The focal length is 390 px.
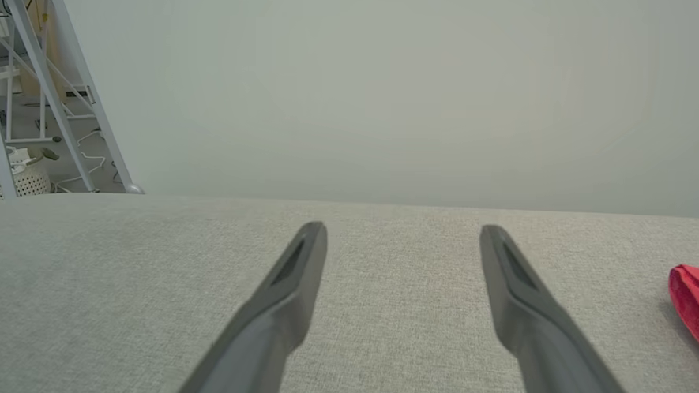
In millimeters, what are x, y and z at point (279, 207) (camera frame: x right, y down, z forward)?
(-84, 14, 476)

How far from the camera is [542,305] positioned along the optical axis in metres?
0.075

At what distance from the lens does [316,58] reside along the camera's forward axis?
0.618 m

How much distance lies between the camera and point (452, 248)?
0.362 meters

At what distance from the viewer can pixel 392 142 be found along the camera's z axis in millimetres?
642

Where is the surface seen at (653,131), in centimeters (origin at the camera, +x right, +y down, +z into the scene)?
(43.1, -9.3, 50.7)

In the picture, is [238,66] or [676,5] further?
[238,66]

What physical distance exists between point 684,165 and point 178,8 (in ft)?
2.685

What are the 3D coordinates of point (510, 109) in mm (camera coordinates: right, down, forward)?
(238, -130, 557)

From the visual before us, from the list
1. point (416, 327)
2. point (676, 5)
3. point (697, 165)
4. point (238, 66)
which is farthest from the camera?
point (238, 66)

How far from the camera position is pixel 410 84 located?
588 millimetres

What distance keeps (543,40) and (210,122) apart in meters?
0.576

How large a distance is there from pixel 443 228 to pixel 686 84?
0.401m

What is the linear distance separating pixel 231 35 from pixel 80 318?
1.587ft

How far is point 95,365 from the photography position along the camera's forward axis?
276mm

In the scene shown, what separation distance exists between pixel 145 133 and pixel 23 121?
236.1 cm

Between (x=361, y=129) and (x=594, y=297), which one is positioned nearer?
(x=594, y=297)

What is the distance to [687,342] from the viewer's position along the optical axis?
0.237 metres

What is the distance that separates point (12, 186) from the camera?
120.9 cm

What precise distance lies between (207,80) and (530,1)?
53.1 cm

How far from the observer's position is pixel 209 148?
2.537 feet

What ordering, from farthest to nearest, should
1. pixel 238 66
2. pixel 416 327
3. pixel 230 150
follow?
1. pixel 230 150
2. pixel 238 66
3. pixel 416 327
